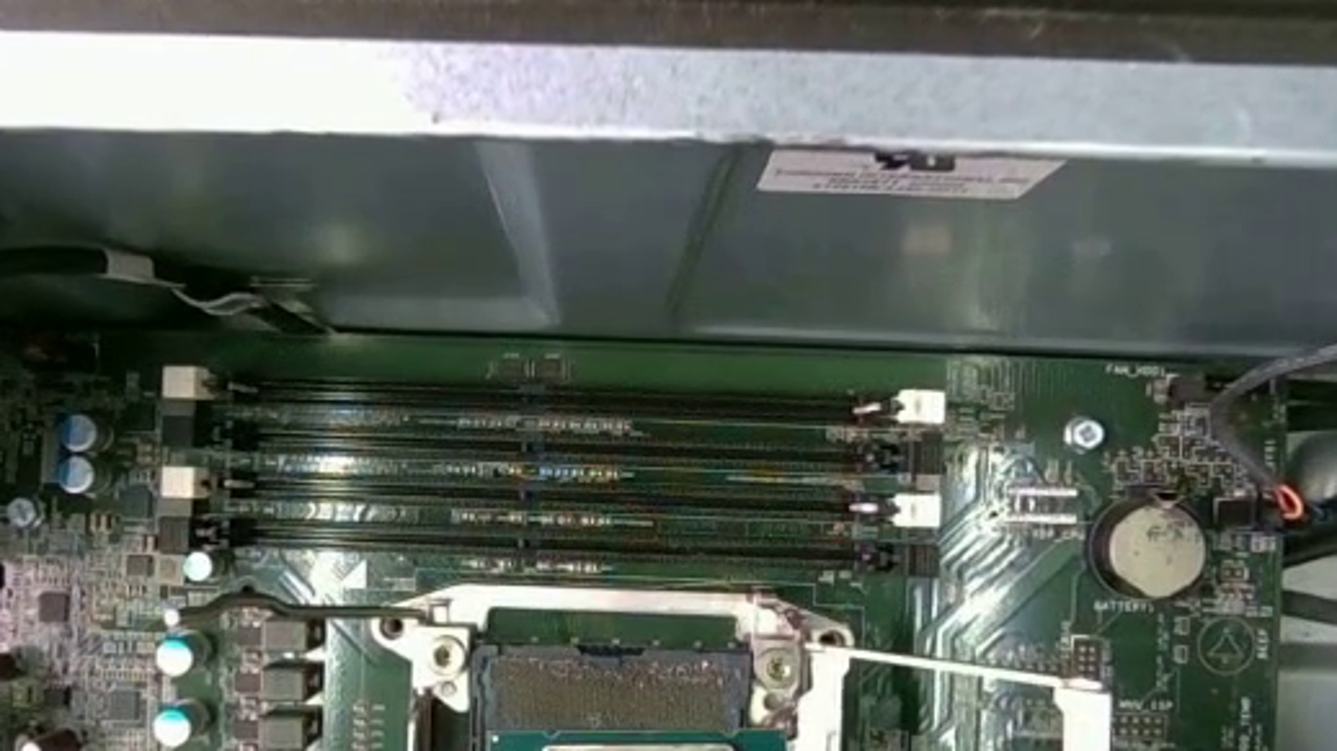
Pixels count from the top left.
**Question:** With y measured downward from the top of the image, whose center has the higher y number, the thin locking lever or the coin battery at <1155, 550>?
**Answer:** the thin locking lever

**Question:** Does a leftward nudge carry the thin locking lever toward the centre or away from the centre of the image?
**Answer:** toward the centre

